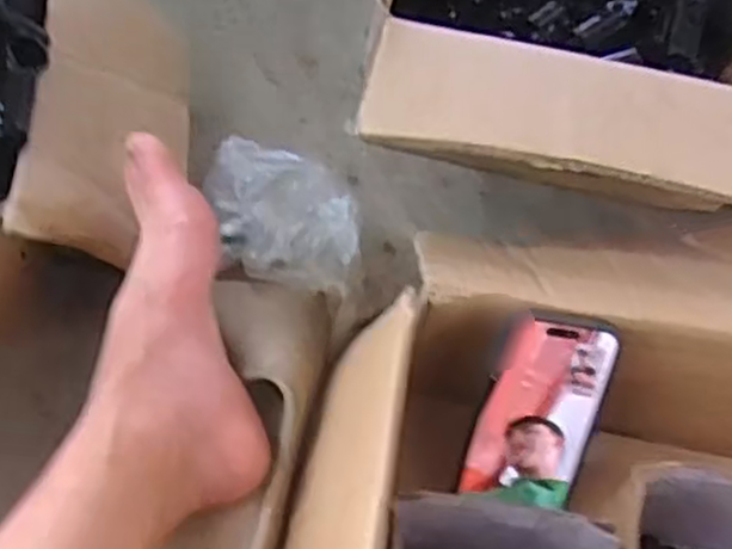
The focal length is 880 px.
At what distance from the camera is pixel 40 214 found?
20.72 inches

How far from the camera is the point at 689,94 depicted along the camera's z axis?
651 millimetres

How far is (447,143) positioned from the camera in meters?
0.572

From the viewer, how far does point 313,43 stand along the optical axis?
843 millimetres

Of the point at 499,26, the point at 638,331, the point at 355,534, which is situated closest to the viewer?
the point at 355,534

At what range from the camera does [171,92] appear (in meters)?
0.675

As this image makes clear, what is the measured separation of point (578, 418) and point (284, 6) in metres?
0.512

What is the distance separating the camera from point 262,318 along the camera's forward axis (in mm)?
586

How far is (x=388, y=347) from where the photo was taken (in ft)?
1.690

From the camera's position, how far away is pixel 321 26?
85.4cm

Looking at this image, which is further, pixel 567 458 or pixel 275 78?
pixel 275 78

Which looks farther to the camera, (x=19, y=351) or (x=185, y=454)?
(x=19, y=351)

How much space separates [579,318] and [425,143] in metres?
0.146

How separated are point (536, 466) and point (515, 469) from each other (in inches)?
0.53

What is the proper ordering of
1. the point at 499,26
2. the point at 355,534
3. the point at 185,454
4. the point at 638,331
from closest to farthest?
the point at 355,534, the point at 185,454, the point at 638,331, the point at 499,26

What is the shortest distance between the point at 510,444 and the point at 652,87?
10.83 inches

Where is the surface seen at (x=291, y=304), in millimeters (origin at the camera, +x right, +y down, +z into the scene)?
(-51, 21, 600)

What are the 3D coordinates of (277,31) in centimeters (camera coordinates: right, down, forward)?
(-8.5, -23.3, 84.7)

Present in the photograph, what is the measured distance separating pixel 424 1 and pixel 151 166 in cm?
37.8

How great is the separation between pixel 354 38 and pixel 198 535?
0.507 m

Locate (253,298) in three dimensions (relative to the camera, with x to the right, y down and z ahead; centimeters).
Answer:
(-7.6, 1.7, 59.6)

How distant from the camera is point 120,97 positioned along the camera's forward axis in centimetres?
63.1
